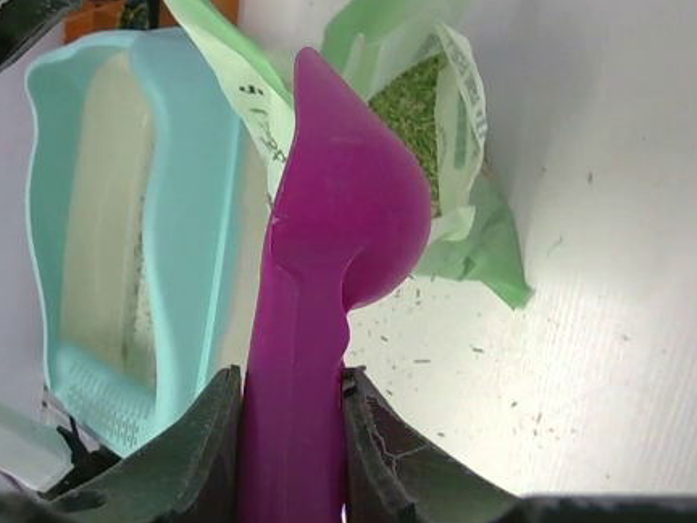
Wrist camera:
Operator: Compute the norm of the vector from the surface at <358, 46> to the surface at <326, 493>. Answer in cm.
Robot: approx. 25.9 centimeters
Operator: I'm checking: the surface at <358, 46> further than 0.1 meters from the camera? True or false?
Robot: true
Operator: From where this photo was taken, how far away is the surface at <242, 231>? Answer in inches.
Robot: approx. 23.7 inches
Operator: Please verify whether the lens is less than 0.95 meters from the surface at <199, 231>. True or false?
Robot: true
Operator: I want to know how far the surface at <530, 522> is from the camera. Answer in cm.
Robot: approx. 3.8 centimeters
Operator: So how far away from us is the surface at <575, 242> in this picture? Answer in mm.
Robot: approx. 477 millimeters
